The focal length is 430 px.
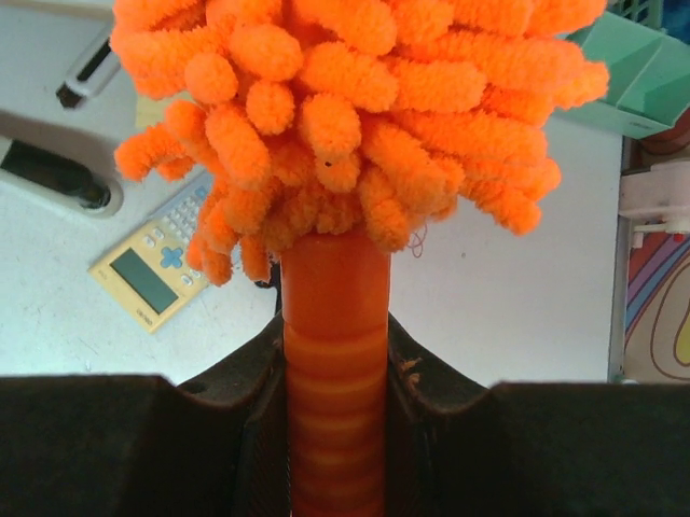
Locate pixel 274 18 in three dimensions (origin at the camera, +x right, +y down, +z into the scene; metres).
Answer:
(-0.011, -0.039, 0.068)

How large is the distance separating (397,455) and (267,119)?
65 millimetres

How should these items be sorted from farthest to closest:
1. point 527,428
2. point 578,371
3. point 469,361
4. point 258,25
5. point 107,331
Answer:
point 578,371 > point 469,361 > point 107,331 > point 258,25 > point 527,428

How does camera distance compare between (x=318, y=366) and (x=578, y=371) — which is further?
(x=578, y=371)

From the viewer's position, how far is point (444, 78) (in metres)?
0.067

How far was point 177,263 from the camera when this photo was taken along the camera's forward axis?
0.378 metres

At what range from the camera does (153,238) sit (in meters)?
0.375

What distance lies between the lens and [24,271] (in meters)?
0.360

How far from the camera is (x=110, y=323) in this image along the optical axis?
375 millimetres

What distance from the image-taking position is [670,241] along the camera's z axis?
1.728 feet

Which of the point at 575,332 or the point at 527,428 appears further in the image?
the point at 575,332

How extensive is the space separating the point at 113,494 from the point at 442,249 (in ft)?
1.472

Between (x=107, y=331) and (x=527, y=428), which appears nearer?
(x=527, y=428)

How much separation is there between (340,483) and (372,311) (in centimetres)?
4.2

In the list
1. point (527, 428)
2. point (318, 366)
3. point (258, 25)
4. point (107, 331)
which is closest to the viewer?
point (527, 428)

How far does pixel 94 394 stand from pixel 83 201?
1.194ft

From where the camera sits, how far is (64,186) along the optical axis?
0.320 metres

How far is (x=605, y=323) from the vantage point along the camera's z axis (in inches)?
20.13

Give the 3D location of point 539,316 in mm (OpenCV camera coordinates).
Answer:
(225, 61, 488)

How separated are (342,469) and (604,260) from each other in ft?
1.731

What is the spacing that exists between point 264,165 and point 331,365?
0.145 ft

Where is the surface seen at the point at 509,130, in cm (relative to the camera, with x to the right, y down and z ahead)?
(2.8, -2.2, 7.1)

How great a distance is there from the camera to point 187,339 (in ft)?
1.280
